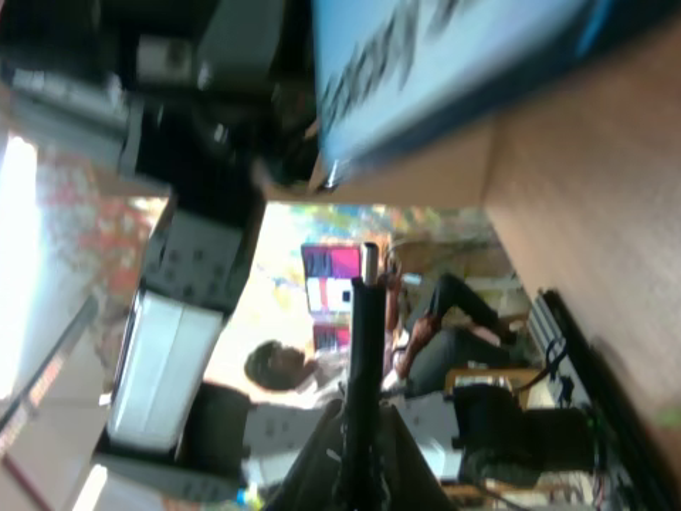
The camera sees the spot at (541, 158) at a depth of 0.611m.
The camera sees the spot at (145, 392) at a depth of 0.346m.
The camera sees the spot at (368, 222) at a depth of 2.775m.
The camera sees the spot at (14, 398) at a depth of 2.871m.
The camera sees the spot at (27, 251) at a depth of 2.747m.
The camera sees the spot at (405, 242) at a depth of 2.731m.
